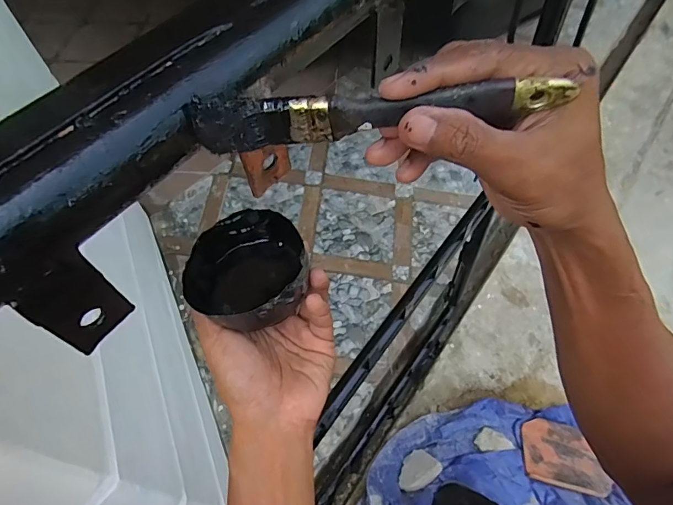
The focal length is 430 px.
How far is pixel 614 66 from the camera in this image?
2303mm

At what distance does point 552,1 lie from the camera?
28.81 inches

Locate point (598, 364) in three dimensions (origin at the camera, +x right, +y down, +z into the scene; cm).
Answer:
(16.9, 7.2, 27.9)

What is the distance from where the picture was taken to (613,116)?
6.692ft

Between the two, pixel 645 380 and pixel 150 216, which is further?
pixel 150 216

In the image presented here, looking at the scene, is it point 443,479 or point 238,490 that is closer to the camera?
point 238,490

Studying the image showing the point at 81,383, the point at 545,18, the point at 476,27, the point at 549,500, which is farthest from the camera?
the point at 476,27

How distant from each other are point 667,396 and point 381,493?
3.573ft

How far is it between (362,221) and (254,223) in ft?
4.638

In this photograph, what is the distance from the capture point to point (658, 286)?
161.3cm

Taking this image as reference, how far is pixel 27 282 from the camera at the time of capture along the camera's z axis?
0.601ft

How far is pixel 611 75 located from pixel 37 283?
2806 mm

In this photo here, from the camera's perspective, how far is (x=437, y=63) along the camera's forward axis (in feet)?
0.614

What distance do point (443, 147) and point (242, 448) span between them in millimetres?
223

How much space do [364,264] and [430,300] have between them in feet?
0.911

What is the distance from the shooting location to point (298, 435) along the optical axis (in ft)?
0.950

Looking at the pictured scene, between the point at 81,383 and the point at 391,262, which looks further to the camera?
the point at 391,262

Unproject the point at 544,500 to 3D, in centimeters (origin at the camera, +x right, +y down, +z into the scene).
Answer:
(59.1, 70.5, 123.1)

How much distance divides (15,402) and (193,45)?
470 millimetres

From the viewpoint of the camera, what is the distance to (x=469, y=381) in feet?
4.816

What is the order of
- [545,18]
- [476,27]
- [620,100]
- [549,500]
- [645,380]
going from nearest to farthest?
[645,380] → [545,18] → [549,500] → [476,27] → [620,100]

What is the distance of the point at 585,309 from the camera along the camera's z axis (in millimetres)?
263

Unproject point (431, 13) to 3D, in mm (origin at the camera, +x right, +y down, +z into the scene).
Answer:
(346, -876, 1588)
